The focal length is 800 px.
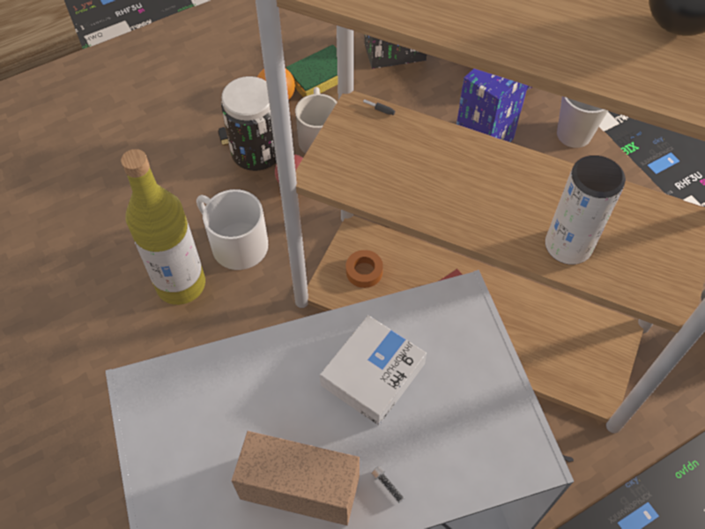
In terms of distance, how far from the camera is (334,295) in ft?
3.905

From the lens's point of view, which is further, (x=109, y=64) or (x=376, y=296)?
(x=109, y=64)

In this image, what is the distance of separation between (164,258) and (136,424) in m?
0.335

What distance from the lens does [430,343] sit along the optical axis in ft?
2.772

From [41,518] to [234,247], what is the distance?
44.6 centimetres

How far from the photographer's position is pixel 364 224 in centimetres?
125.6

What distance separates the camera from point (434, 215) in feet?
3.028

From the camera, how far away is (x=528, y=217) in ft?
3.023

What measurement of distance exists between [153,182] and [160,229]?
7.0 cm

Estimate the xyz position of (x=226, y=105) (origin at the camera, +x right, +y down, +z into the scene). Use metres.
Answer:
(-0.192, -0.243, 1.217)

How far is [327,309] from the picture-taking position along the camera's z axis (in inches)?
46.59

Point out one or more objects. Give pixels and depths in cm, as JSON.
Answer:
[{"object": "jar", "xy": [248, 123], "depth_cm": 122.3}, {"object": "plug", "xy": [381, 108], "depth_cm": 99.7}]

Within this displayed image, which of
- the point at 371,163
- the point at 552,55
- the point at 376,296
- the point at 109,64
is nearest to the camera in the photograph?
the point at 552,55

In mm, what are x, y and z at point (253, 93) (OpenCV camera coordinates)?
(-153, -264, 1230)

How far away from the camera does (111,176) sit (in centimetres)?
132.3

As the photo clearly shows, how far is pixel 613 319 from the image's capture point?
1.169 m

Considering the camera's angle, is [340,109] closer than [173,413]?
No

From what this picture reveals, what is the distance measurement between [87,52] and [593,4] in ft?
3.464
